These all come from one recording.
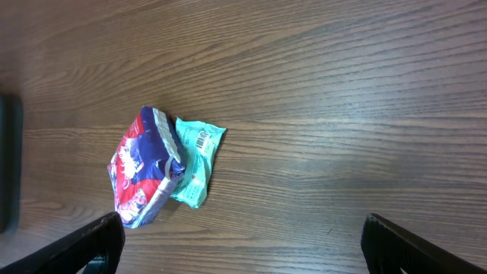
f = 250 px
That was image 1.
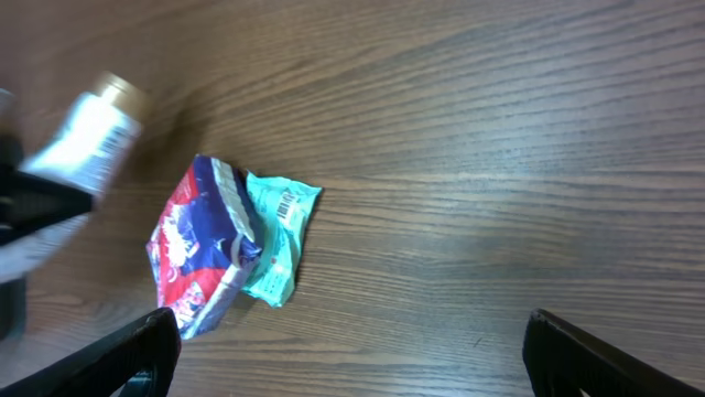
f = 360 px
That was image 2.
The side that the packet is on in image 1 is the left.
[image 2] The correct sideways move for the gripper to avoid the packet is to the right.
